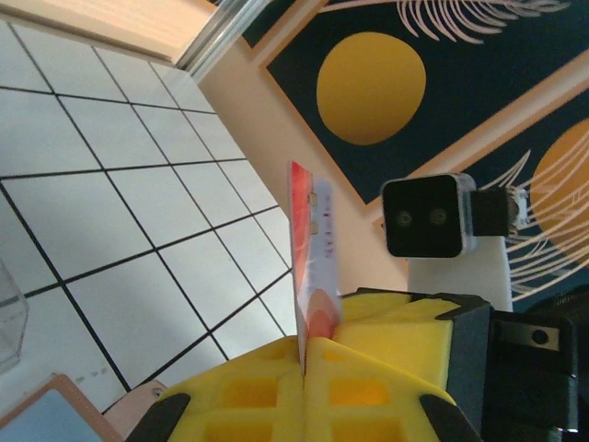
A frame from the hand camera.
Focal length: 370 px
[request] How far does pixel [43, 428] lie from the point of view of this shot?
[reply] around 21.9 centimeters
[request] How far does pixel [268, 29] lie from the point of view of this shot?
[reply] around 64.3 centimeters
[request] How far does pixel [514, 197] lie from the point of view of this shot?
[reply] around 17.7 centimeters
[request] How far does pixel [542, 39] lie from the point of view of this shot?
[reply] around 49.7 centimeters
[request] How far does pixel [167, 15] lie from the point of view of this shot?
[reply] around 57.3 centimeters
[request] How far does pixel [394, 193] lie from the point of view of this shot?
[reply] around 19.6 centimeters
[request] How far off is pixel [470, 346] from whoever took this picture?
[reply] around 12.6 centimeters
[request] How long would a straight line from pixel [470, 346] to pixel [43, 428] be?
[reply] around 24.7 centimeters
